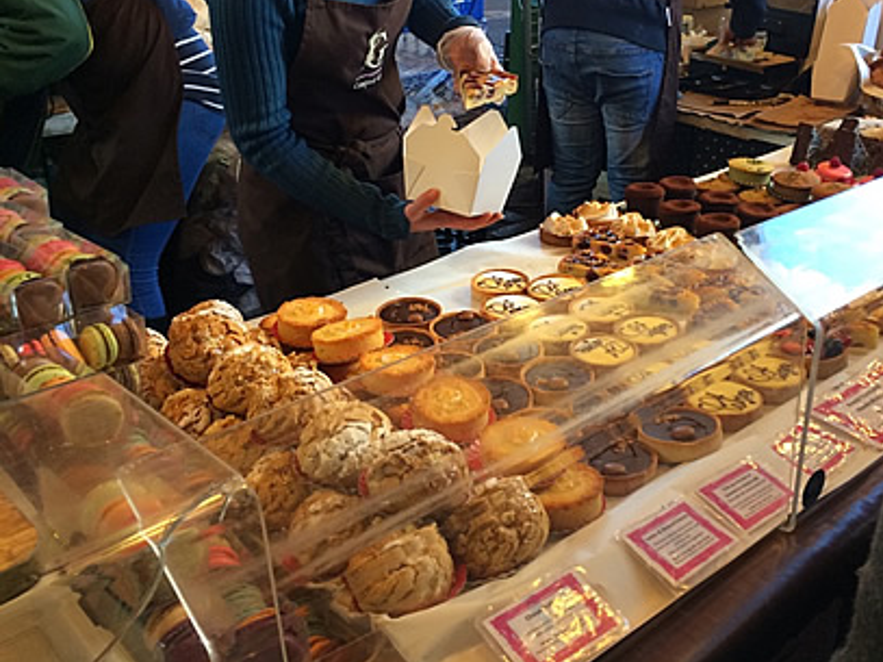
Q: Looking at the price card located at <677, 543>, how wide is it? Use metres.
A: I'd put it at 0.096 m.
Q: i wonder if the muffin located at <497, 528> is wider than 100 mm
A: No
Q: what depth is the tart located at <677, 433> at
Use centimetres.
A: Approximately 136.7 cm.
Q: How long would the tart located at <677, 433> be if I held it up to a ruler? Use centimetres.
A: My estimate is 8.0 cm.
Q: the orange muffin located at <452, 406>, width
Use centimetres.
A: The orange muffin located at <452, 406>: about 7.2 cm.
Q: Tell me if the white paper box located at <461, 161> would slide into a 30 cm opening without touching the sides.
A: Yes
